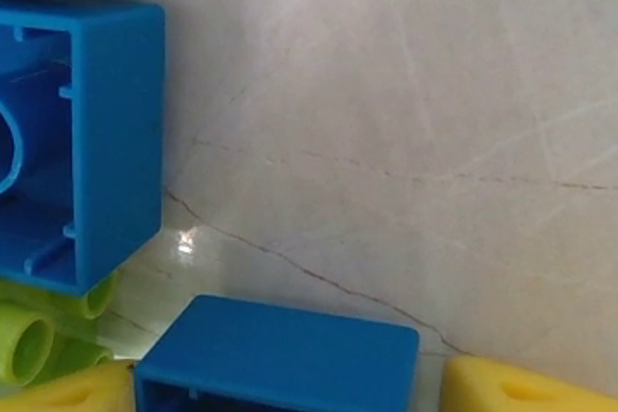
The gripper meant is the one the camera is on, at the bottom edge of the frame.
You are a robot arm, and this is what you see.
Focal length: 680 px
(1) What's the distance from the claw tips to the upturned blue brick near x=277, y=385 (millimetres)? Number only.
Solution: 16
